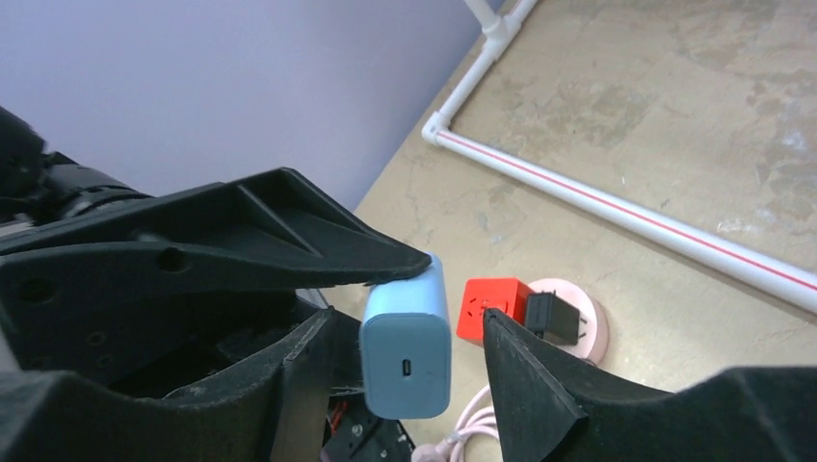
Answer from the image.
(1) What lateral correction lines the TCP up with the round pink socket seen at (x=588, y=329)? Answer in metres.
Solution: Maybe 0.157 meters to the right.
